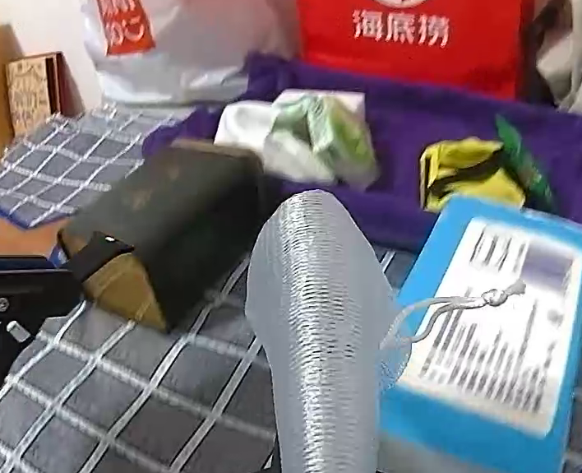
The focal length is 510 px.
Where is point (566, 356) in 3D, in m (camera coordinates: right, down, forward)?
(0.113, 0.047, 0.181)

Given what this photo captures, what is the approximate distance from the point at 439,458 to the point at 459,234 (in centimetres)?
12.2

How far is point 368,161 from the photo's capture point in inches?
14.76

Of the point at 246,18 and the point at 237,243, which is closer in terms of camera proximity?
the point at 237,243

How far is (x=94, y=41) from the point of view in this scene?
54.6 cm

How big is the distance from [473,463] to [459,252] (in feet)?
0.359

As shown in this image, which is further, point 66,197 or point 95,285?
point 66,197

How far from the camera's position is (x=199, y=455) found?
225 mm

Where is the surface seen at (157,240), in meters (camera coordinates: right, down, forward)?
(-0.072, 0.001, 0.267)

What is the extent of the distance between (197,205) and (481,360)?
0.180m

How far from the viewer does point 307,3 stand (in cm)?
48.6

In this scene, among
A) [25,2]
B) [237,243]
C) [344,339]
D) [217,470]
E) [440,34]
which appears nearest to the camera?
[344,339]

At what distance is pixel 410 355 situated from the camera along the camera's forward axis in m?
0.189

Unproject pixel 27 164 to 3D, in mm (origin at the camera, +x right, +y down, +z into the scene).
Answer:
(-289, -87, 502)

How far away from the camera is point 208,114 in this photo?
17.12 inches

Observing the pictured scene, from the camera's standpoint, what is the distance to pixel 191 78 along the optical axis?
1.710 ft

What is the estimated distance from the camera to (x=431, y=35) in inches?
17.31

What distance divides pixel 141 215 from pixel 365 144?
0.185 meters

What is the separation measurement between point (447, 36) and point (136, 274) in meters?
0.349

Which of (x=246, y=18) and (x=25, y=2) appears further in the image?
(x=25, y=2)

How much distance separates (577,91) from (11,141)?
1.013 meters

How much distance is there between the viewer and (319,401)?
0.261 feet

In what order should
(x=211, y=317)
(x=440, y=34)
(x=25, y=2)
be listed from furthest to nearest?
(x=25, y=2)
(x=440, y=34)
(x=211, y=317)
